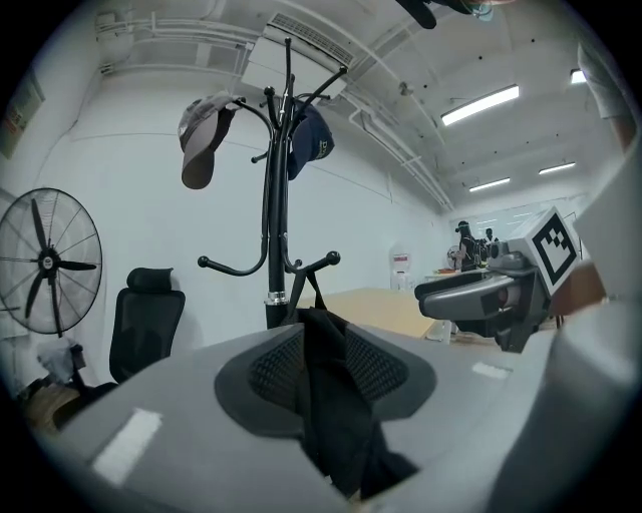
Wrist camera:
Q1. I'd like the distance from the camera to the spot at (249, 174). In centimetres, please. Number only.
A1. 109.6

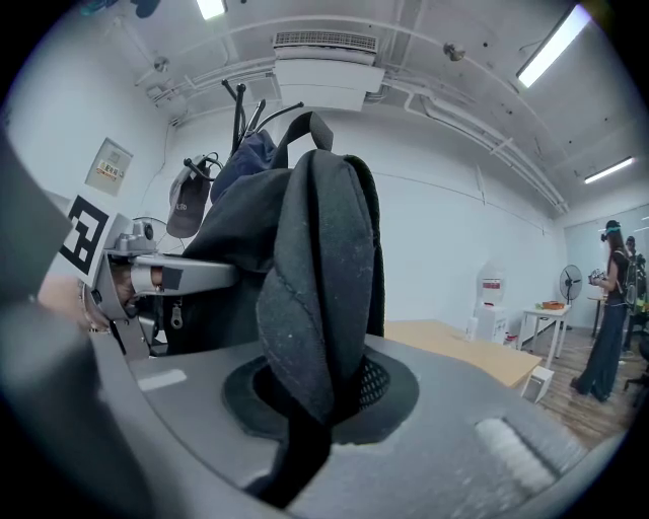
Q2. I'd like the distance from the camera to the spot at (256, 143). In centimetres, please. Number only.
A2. 32.0

